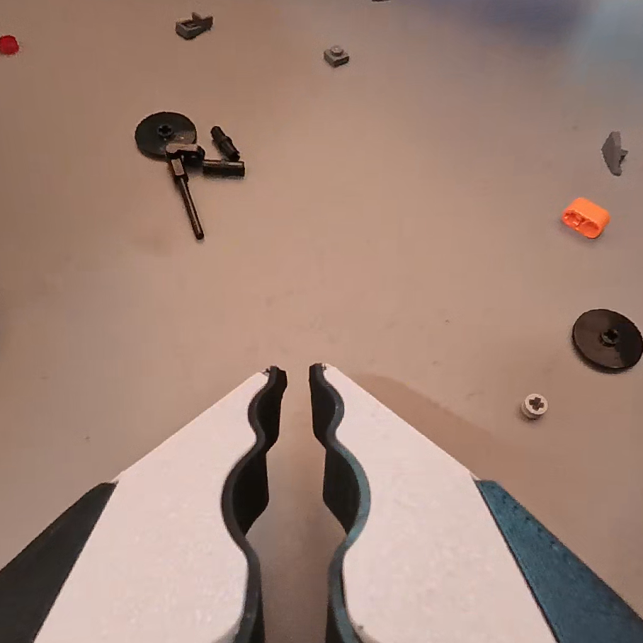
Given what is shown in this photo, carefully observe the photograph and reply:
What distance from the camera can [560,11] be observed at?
1.016ft

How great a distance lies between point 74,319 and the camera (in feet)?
0.633

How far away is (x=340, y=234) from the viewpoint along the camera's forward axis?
0.223m

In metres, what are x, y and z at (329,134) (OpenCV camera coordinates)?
(0.002, -0.072, 0.252)

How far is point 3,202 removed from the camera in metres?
0.219

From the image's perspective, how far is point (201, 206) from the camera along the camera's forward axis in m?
0.225

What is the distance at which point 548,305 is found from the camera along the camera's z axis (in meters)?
0.211

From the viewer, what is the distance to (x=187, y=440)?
102 millimetres

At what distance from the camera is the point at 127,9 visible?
0.287 m

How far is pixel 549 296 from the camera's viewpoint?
0.213 meters
